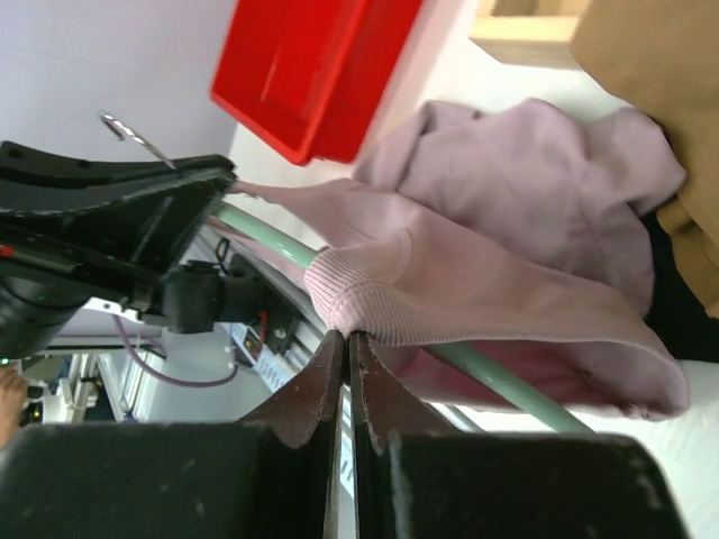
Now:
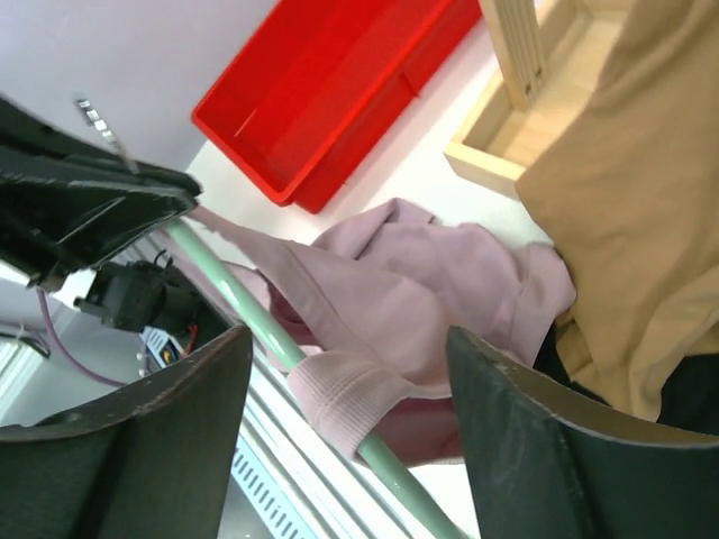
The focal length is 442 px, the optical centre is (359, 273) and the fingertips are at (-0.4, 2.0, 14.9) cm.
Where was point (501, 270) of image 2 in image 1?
[565, 151]
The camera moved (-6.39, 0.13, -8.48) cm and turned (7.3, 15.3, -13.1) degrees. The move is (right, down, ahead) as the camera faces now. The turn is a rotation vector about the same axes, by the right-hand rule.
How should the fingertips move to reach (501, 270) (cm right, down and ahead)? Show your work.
Same point in image 1: (565, 151)
Lens distortion: small
Corrected for the turn = (565, 151) rotated by (-7.3, -15.3, 13.1) degrees = (446, 249)
Disparity in x = 446 - 501 = -55 px
Pixels from centre = 446 - 359 = 87 px
Depth = (focal length * move right - pixels from centre * move ahead) / disparity = (442 * (-6.39) - 87 * (-8.48)) / (-55) = (-2824.38 - (-737.76)) / (-55) = -2086.62 / (-55) = 37.9 cm
Right of the camera = (x - centre x) * depth / focal length = (501 - 359) * 37.9 / 442 = 12.2 cm
Down from the camera = (y - centre y) * depth / focal length = (270 - 273) * 37.9 / 442 = -0.3 cm
From the fingertips = (right, down, depth) - fingertips = (12.2, -0.3, 37.9) - (-0.4, 2.0, 14.9) = (12.6, -2.3, 23.0) cm
Would closing now pinch that exact spot? no
